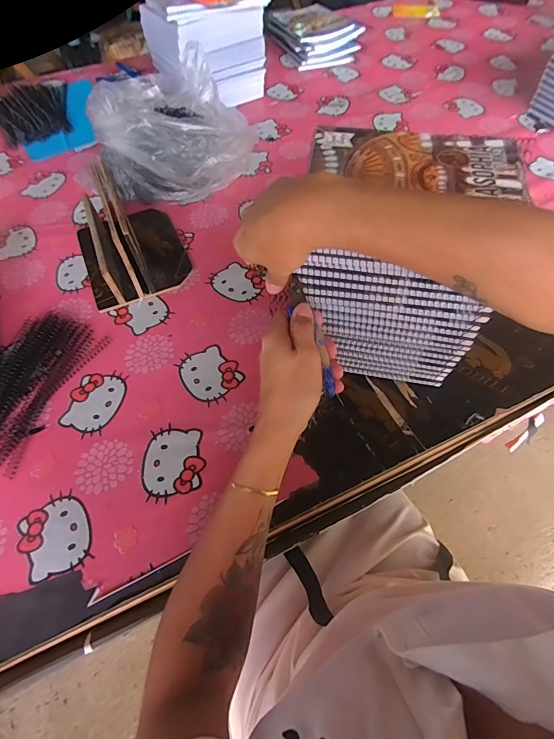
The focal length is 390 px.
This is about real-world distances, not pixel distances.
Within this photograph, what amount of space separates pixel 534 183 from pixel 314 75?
1.986 feet

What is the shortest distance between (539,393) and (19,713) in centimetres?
146.9

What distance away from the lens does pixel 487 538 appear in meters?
1.240

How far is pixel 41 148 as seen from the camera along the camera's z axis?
0.833 meters

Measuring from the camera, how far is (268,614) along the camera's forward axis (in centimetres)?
50.8

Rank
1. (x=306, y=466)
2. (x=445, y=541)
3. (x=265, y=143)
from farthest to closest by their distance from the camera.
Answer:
(x=445, y=541), (x=265, y=143), (x=306, y=466)

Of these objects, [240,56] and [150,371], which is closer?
[150,371]

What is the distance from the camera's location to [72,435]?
0.484 m

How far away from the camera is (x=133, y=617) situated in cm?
41.6

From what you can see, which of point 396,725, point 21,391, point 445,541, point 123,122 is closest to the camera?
point 396,725

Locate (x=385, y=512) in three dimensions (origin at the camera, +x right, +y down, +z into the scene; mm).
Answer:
(167, 220, 595)

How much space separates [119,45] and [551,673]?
2.561 m

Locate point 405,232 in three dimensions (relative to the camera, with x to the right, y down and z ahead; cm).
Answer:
(8.3, -8.9, 25.1)

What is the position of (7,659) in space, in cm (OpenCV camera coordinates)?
(-25.6, 27.6, 36.9)

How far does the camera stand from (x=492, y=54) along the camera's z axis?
3.378 feet

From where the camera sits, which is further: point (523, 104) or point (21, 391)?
point (523, 104)

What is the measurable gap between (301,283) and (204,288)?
10.13 inches

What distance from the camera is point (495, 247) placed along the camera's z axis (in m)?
0.241

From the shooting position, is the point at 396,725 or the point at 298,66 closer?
the point at 396,725

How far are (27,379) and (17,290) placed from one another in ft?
0.625

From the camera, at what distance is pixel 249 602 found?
0.322 meters

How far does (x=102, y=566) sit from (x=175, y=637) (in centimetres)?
15.5

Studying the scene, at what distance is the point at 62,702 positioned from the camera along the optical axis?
41.14 inches
